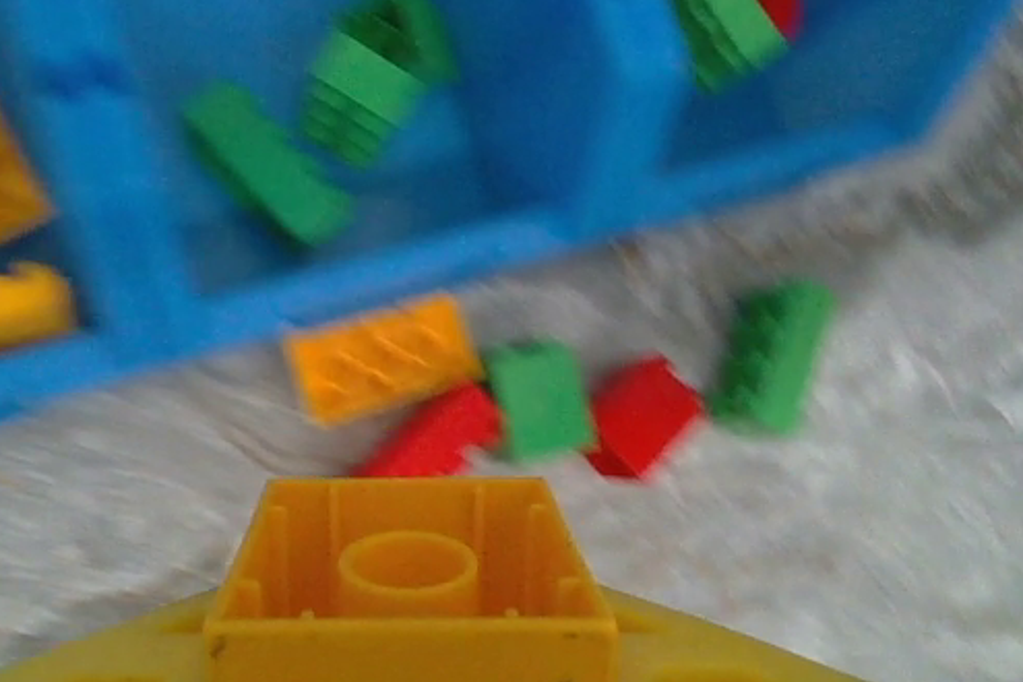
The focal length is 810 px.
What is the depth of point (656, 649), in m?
0.073
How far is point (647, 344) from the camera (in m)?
0.343
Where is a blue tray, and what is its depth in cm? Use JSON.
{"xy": [63, 11], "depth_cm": 19.5}
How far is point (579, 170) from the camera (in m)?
0.262
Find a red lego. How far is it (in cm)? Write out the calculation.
Position in the image: (645, 408)
Edges: (595, 466), (674, 374)
Size in pixels = sqrt((674 - 595)^2 + (466 - 374)^2) = 121 px
True size: about 4.7 cm
Distance from the camera = focal length * true size / size in pixels = 810 * 4.7 / 121 = 31.5 cm
